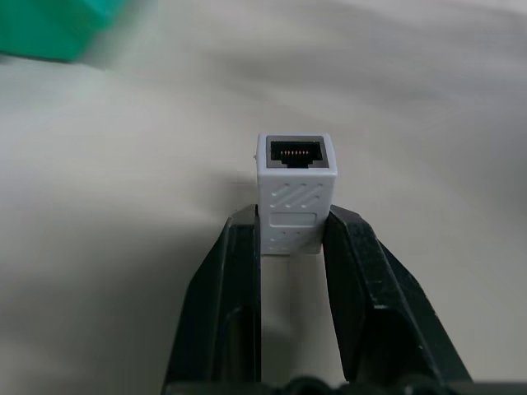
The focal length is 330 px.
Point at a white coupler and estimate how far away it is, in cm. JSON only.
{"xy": [296, 185], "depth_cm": 8.2}
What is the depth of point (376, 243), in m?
0.072
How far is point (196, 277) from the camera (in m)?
0.066
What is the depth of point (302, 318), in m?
0.088
